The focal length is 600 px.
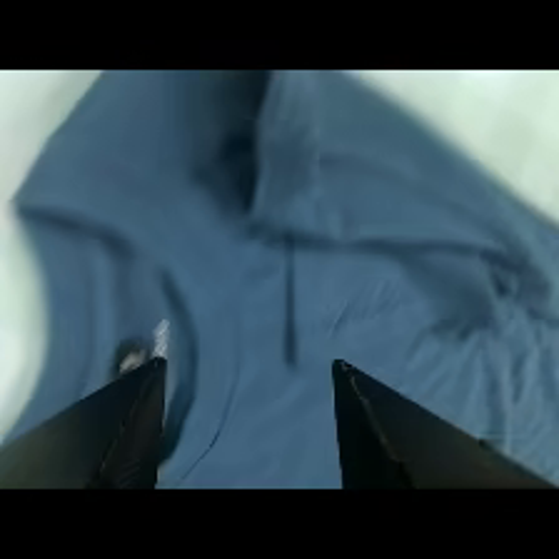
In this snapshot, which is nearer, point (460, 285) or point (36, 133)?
point (36, 133)

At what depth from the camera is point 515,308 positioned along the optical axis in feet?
1.323

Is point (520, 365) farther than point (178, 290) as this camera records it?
Yes

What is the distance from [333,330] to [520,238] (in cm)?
15.0

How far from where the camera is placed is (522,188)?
1.230 feet

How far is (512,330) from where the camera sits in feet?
1.341

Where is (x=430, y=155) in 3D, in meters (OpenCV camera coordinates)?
(0.093, -0.073, 0.328)

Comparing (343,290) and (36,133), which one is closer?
(36,133)

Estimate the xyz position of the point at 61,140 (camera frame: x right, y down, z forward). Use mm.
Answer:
(-76, -56, 228)

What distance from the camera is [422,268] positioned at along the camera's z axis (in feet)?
1.147

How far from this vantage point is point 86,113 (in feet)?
0.752

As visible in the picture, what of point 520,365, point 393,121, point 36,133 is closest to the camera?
point 36,133

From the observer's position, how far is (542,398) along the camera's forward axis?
1.470ft

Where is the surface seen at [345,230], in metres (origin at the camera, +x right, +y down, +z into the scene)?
(0.044, -0.030, 0.312)

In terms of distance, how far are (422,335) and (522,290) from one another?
0.294 feet

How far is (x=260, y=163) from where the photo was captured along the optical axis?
27.3cm

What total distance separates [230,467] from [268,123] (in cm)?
17.5

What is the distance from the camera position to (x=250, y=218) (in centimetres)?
28.3

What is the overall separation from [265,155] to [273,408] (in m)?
0.131

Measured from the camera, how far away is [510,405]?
430 mm

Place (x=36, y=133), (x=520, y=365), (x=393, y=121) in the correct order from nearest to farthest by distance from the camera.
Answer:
1. (x=36, y=133)
2. (x=393, y=121)
3. (x=520, y=365)

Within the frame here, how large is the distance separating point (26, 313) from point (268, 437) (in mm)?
146

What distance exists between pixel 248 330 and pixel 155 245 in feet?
0.222
